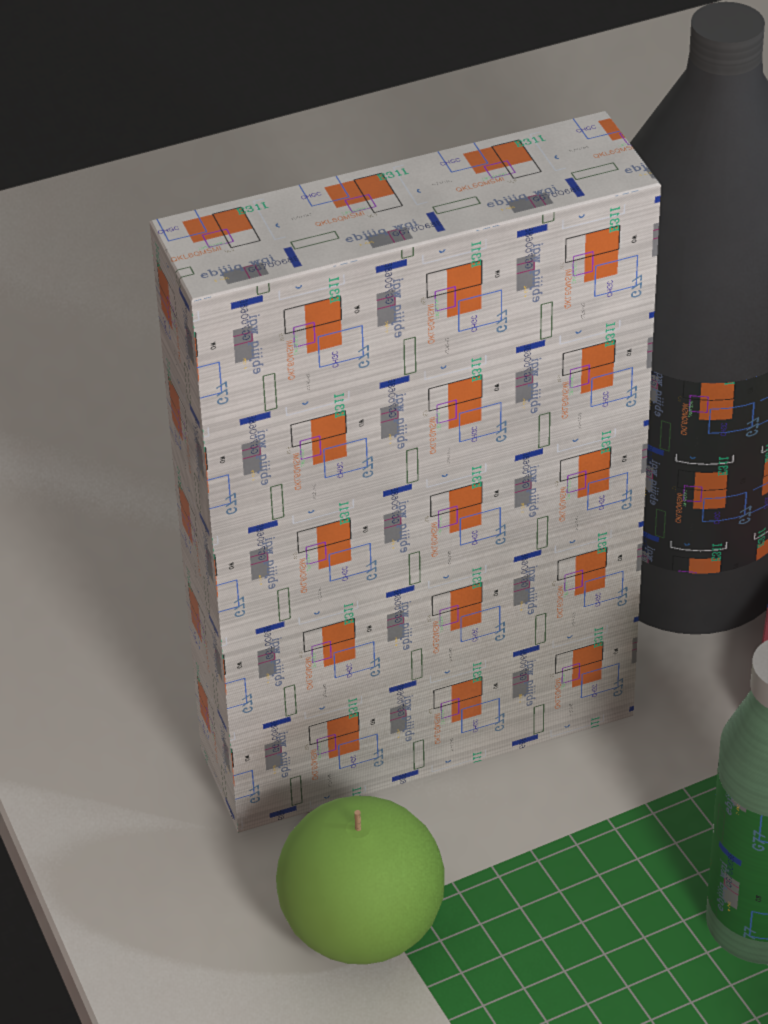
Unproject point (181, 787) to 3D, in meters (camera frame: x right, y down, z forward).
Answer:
(-0.091, 0.123, 1.303)

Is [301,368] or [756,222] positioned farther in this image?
[756,222]

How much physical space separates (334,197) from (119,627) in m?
0.329

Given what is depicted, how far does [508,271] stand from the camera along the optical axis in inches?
44.23

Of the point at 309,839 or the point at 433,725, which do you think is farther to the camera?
the point at 433,725

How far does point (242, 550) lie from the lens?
117.0 cm

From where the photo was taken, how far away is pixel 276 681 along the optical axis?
122.7 cm

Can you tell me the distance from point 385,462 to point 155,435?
33.3 cm

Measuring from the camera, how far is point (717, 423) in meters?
1.276

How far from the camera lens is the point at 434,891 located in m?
1.202

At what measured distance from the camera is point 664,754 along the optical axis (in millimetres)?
1311

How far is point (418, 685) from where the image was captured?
1261 millimetres

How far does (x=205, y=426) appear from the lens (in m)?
1.119

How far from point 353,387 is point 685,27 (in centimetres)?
67.6

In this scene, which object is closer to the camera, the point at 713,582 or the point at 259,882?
the point at 259,882

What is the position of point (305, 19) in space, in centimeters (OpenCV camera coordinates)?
(-7.7, -48.0, 283.6)

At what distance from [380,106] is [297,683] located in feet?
1.795
